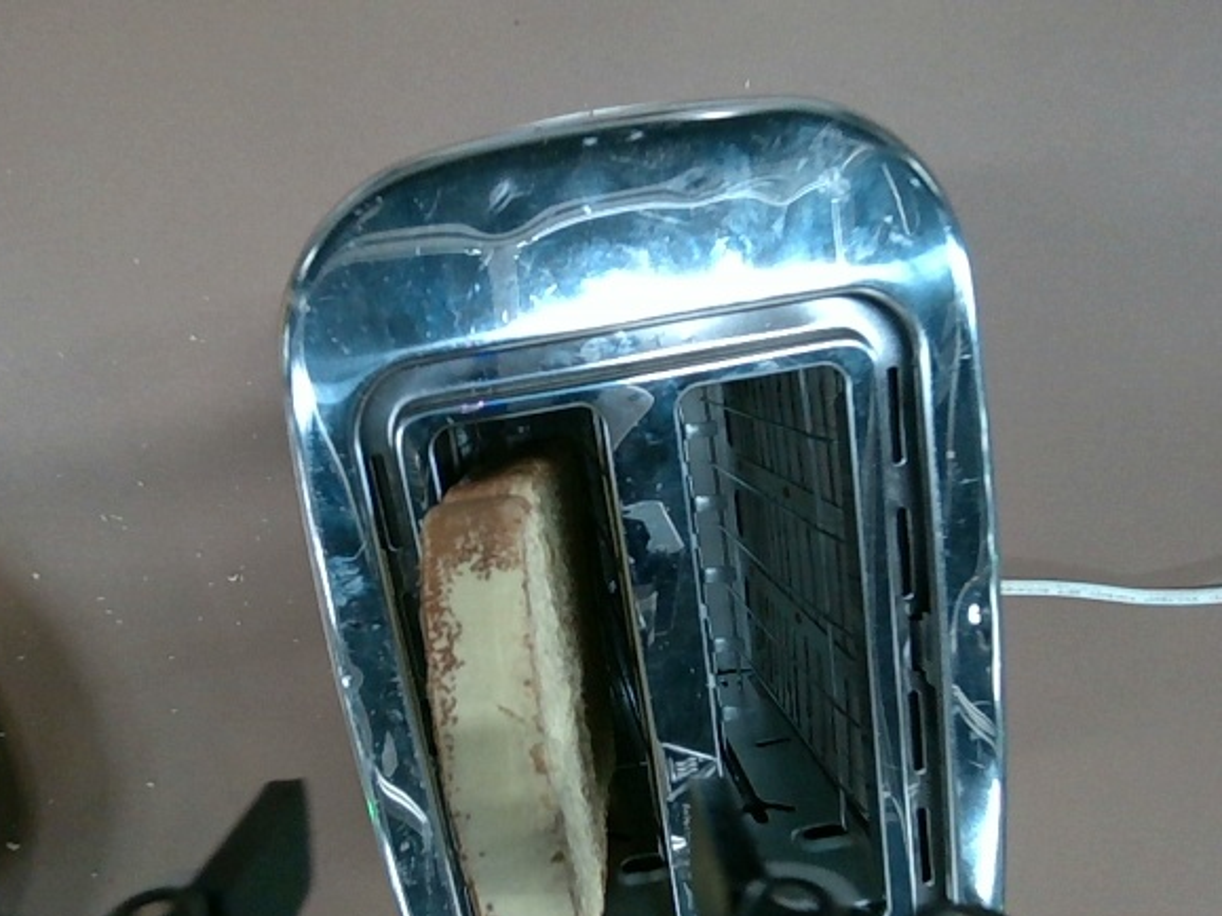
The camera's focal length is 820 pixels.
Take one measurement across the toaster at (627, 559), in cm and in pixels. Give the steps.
True size ≈ 14.9 cm
Endpoints: (320, 596), (993, 516)
Apparent size = √((993 − 320)² + (596 − 516)²) = 678 px
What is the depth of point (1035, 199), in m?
0.339
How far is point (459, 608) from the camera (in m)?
0.141
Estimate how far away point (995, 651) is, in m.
0.189
